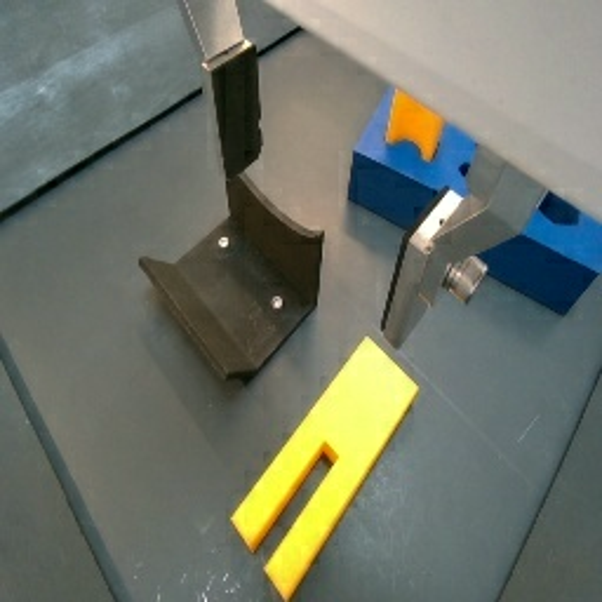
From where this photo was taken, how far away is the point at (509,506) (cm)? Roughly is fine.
27 cm.

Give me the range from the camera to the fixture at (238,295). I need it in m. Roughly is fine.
0.34 m.

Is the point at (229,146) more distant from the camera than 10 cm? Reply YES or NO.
YES.

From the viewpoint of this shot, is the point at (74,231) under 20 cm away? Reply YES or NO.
NO.

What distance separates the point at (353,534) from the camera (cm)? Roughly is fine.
26 cm.

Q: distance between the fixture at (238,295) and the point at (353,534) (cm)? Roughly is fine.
18 cm.

